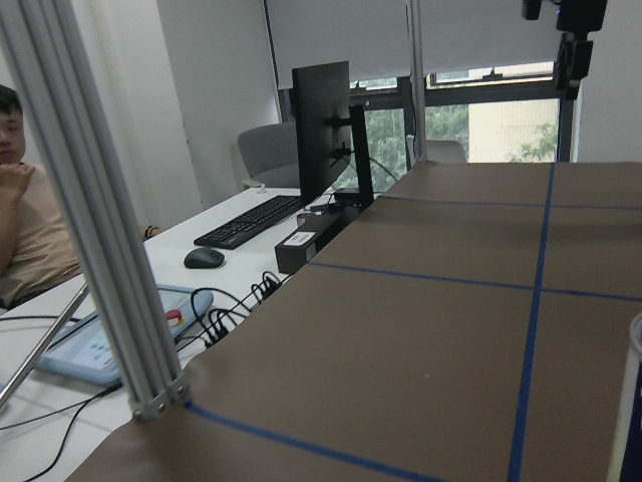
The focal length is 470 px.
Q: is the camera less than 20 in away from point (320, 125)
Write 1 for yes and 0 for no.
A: 0
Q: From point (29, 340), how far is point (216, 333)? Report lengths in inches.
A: 16
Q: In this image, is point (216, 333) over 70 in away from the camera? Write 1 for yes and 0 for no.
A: 0
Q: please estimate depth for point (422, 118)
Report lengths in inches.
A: 58
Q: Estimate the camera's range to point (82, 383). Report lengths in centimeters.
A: 78
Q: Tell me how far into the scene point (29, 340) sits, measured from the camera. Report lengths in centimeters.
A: 94
